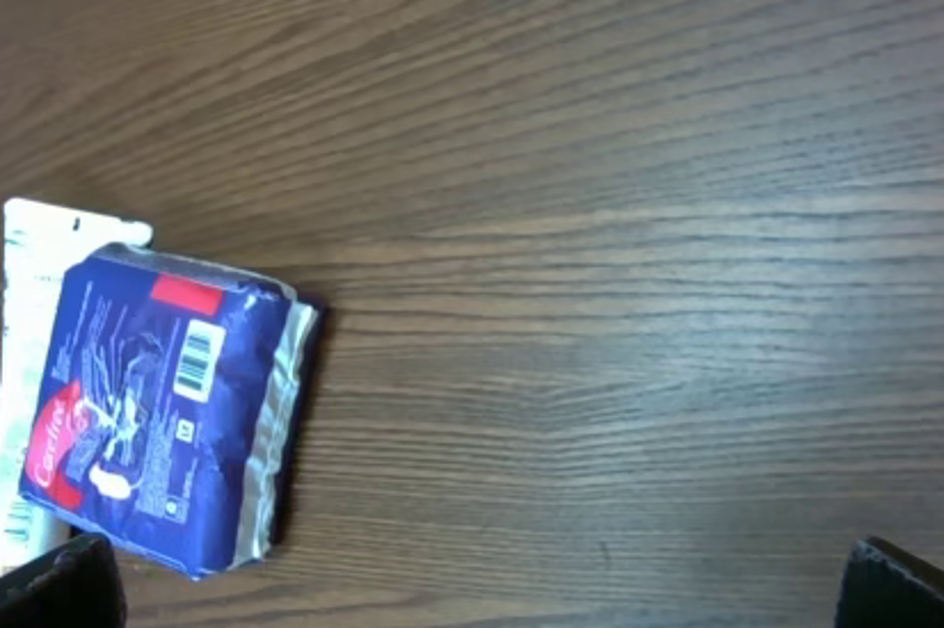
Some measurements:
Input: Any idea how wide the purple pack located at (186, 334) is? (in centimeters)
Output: Somewhere near 12.5 centimeters.
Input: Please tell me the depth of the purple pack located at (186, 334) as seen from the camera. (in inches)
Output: Maybe 12.6 inches.
